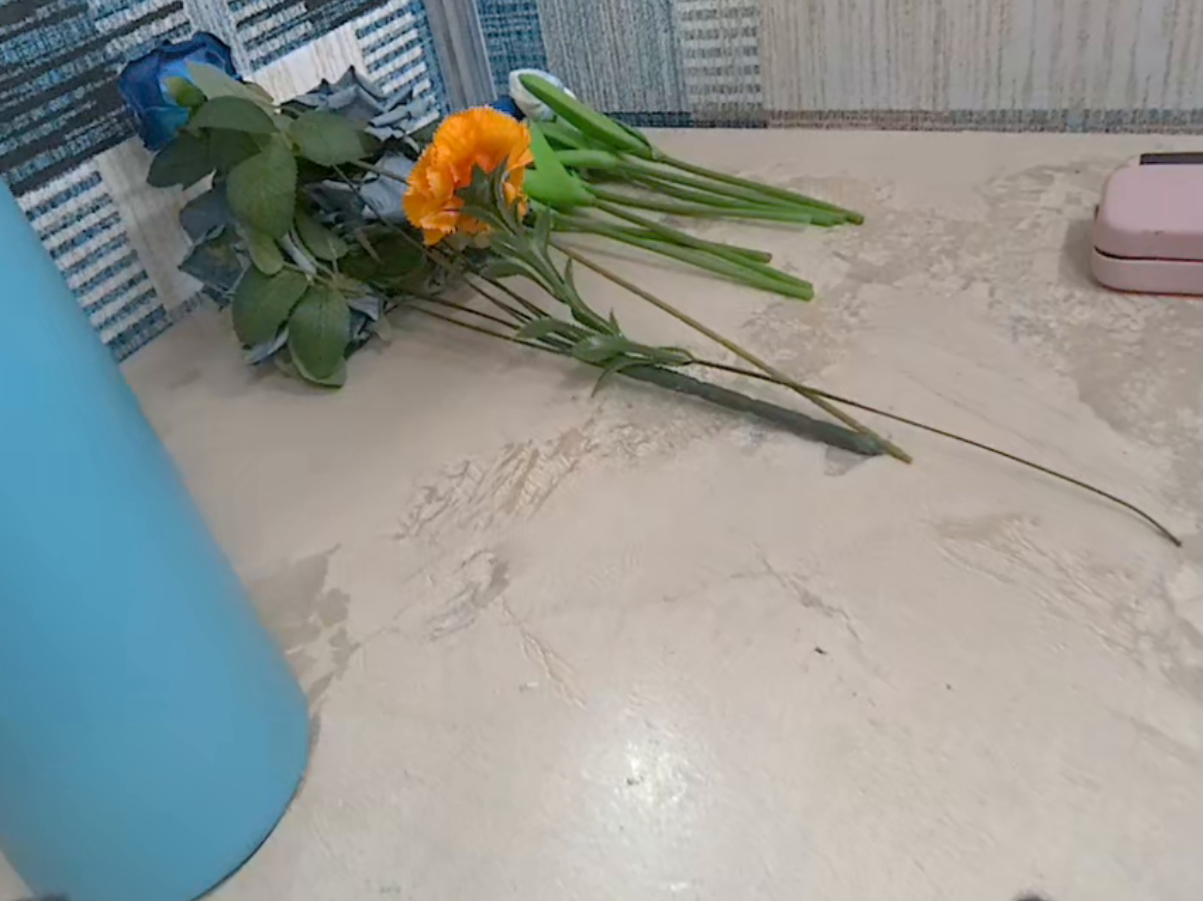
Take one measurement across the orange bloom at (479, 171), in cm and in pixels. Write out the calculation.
Physical span: about 7.0 cm
Edges: (404, 193), (532, 156)
Span in the image = sqrt((532 - 404)^2 + (193 - 156)^2) = 133 px
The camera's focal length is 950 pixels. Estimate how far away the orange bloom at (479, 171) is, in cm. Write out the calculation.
Depth = focal length * physical span / span in the image = 950 * 7.0 / 133 = 50.0 cm
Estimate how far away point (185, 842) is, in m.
0.289
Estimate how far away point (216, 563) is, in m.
0.297
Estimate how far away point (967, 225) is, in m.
0.517
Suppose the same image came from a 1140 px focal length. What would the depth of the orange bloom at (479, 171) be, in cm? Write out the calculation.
Depth = focal length * physical span / span in the image = 1140 * 7.0 / 133 = 60.0 cm
